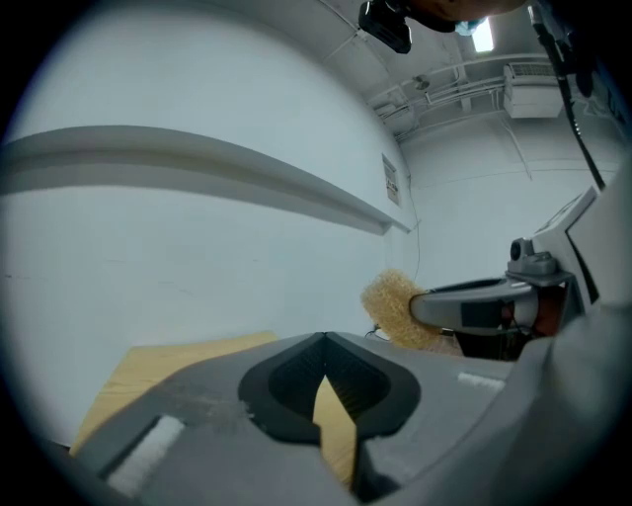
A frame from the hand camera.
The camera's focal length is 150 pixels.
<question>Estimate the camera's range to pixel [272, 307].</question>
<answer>The distance between the camera and pixel [272, 307] comes out to 67.1 centimetres.</answer>
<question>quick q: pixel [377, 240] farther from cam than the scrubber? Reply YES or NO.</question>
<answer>YES</answer>
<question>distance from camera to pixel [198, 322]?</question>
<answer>The camera depth at pixel [198, 322] is 45.9 centimetres.</answer>
